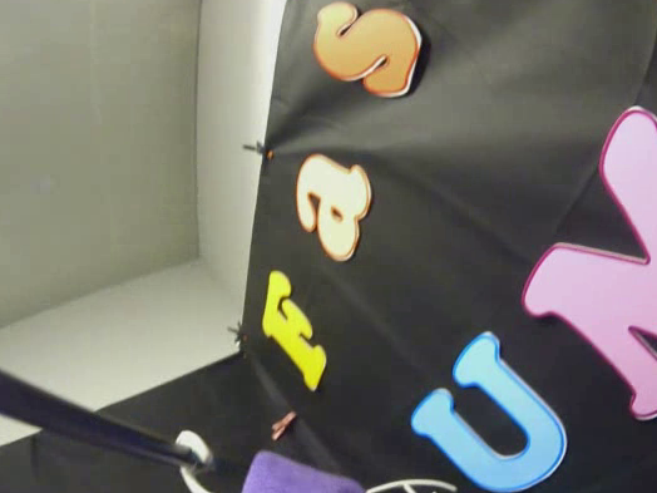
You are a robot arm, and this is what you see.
[request] Could you estimate how far the spot at pixel 414,116 is from the camera?
[1] 62.2cm
[2] 112.4cm
[reply] 1
[request] please estimate depth for the spot at pixel 351,320
[1] 48.9cm
[2] 28.0cm
[3] 85.5cm
[reply] 3
[request] Determine whether the spot at pixel 290,297 is located at a distance greater than 200cm from the camera.
[1] Yes
[2] No
[reply] 2
[request] Need depth of the spot at pixel 546,323 from the camera.
[1] 30.6cm
[2] 11.9cm
[3] 19.1cm
[4] 49.2cm
[reply] 4
[request] How much more remote from the camera is the spot at pixel 272,280 than the spot at pixel 340,415?
[1] 7.9cm
[2] 16.9cm
[reply] 2
[request] Say how far the spot at pixel 414,116 is from the spot at pixel 290,297.
[1] 63.6cm
[2] 94.0cm
[3] 29.1cm
[4] 43.1cm
[reply] 1
